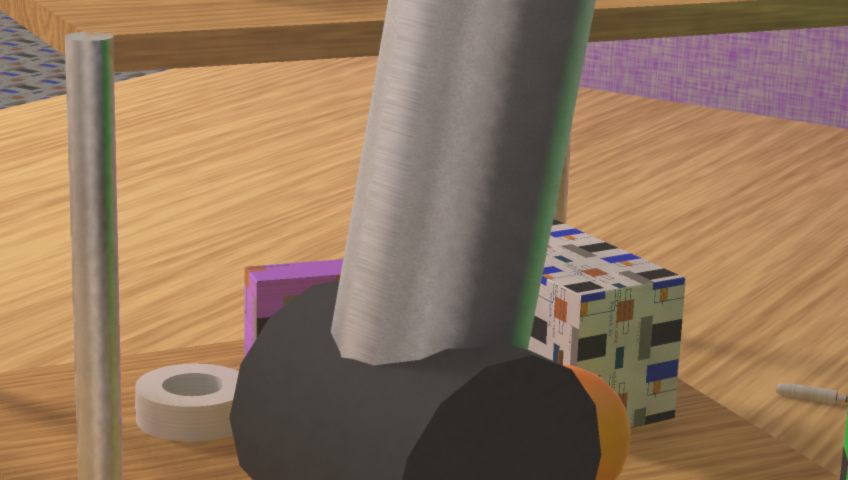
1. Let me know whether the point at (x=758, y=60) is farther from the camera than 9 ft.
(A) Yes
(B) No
B
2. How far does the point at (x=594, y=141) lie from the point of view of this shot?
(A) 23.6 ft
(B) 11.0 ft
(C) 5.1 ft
C
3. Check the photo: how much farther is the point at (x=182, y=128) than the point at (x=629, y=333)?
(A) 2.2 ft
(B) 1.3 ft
A
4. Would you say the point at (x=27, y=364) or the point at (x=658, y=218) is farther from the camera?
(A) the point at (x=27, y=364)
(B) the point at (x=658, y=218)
B
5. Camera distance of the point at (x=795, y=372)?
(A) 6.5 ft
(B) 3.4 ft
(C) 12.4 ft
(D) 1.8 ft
B
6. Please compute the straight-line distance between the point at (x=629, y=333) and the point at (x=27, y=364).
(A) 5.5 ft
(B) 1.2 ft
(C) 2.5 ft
B
